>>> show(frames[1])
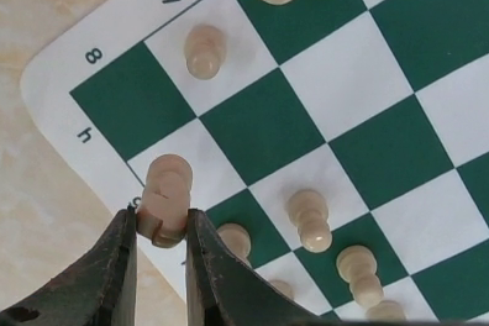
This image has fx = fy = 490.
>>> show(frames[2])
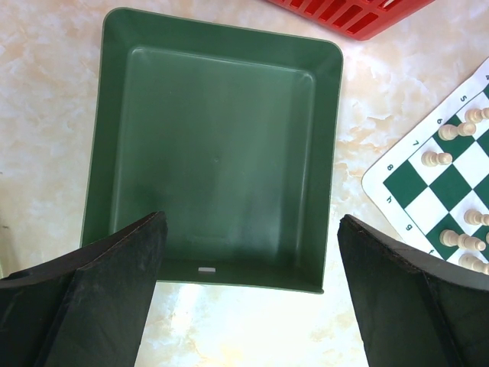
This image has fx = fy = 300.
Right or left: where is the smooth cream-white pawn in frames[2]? Right
